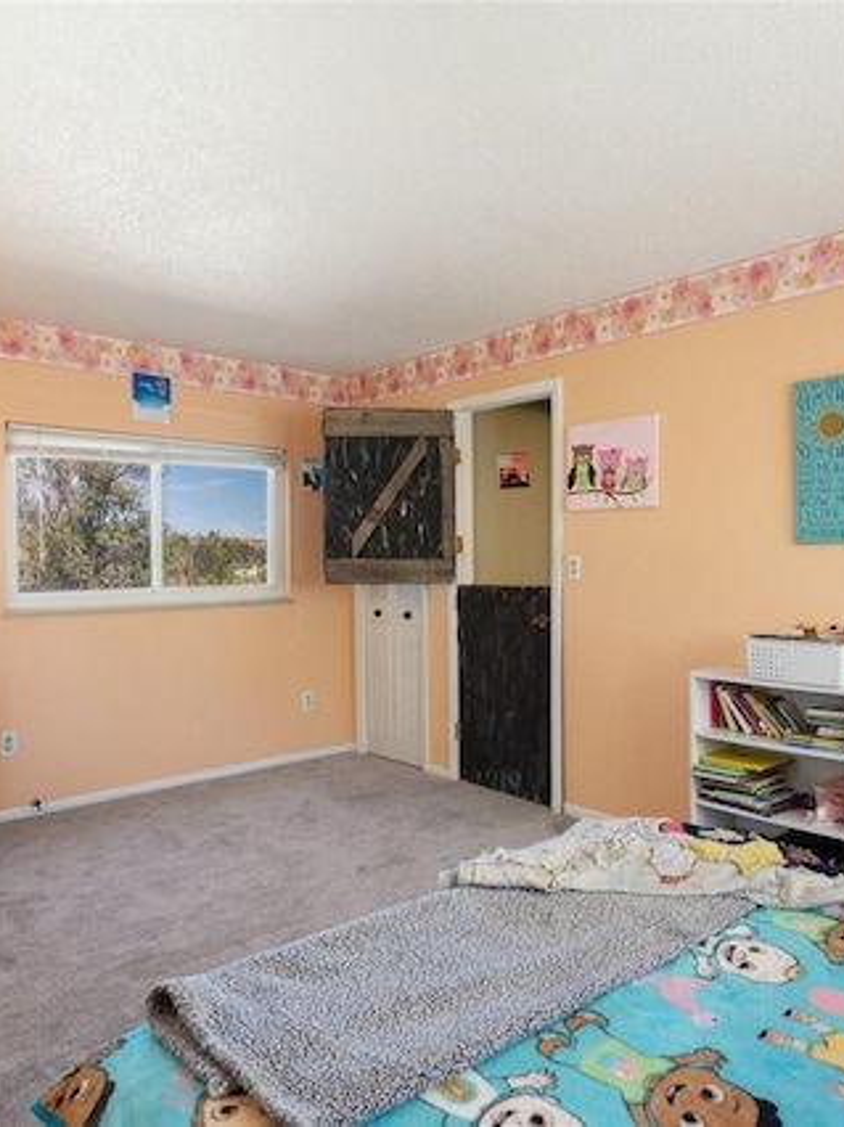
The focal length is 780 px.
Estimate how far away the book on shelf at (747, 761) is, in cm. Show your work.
Opposite edges: (696, 759), (788, 765)
Physical size ~ 34.4 cm
Size in the image = sqrt((788 - 696)**2 + (765 - 759)**2) = 92 px
Distance from the camera = focal length * physical size / size in the image = 780 * 34.4 / 92 = 291.7 cm
